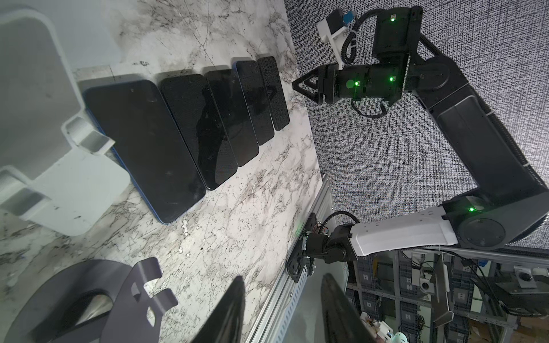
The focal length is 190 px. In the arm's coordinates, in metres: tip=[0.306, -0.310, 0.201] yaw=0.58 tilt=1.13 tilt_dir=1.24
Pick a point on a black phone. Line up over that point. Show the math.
Black phone: at (186, 91)
Where the gripper would land: (114, 244)
Offset right in the image ≈ 0.055 m
Offset up in the image ≈ 0.174 m
Image right, in the arm's axes = (cos(yaw), sin(yaw)) = (cos(0.58), sin(0.58)) = (0.836, 0.548)
Image up, in the arm's axes = (-sin(yaw), cos(yaw)) = (-0.548, 0.836)
Move = offset right × image right + offset up × image up = 0.055 × (0.836, 0.548) + 0.174 × (-0.548, 0.836) = (-0.049, 0.176) m
Goal = tip + move = (0.306, -0.310) + (-0.049, 0.176) = (0.257, -0.134) m
Length of the move = √((-0.049)² + 0.176²) = 0.183 m
Already lined up (within 0.02 m)? 0.183 ≥ 0.02, so no
